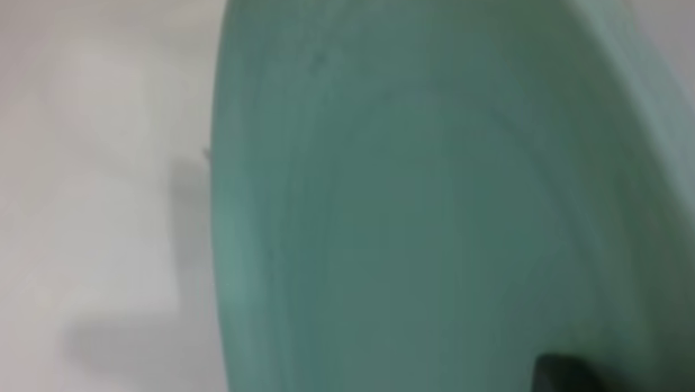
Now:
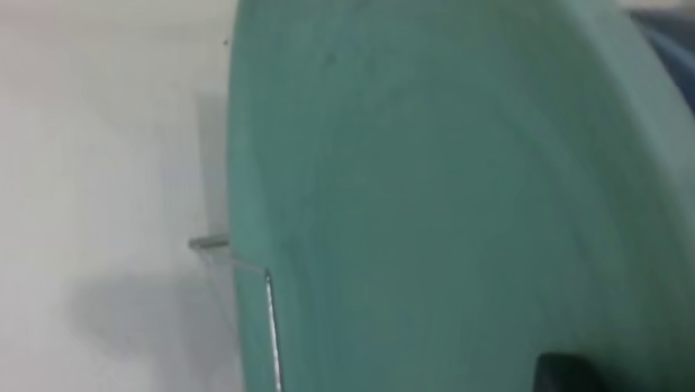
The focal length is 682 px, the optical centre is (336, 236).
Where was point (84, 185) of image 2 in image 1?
[174, 328]
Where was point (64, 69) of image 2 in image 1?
[173, 242]
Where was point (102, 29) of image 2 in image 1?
[204, 216]
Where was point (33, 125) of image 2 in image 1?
[145, 282]
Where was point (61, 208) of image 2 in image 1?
[155, 345]
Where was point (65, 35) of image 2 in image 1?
[178, 218]
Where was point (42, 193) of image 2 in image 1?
[144, 332]
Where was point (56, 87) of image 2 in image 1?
[166, 255]
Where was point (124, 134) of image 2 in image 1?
[208, 293]
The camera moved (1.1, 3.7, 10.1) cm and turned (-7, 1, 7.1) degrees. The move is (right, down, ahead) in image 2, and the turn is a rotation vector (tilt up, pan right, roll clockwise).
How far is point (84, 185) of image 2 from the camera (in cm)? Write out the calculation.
Match in image 1: (174, 328)
Lens distortion: small
Without the rotation = (174, 328) rotated by (7, -1, -7.1) degrees = (171, 264)
Disparity in x = 171 - 84 = 87 px
Pixels from centre = 171 - 336 = -165 px
Depth = (focal length * move right - pixels from centre * move ahead) / disparity = (682 * 1.1 - (-165) * 10.1) / 87 = (750.2 - (-1666.5)) / 87 = 2416.7 / 87 = 27.8 cm
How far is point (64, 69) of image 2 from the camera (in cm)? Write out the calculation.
Match in image 1: (173, 242)
Lens distortion: small
Without the rotation = (173, 242) rotated by (7, -1, -7.1) degrees = (156, 180)
Disparity in y = 180 - 69 = 111 px
Pixels from centre = 180 - 236 = -56 px
Depth = (focal length * move down - pixels from centre * move ahead) / disparity = (682 * 3.7 - (-56) * 10.1) / 111 = (2523.4 - (-565.6)) / 111 = 3089 / 111 = 27.8 cm
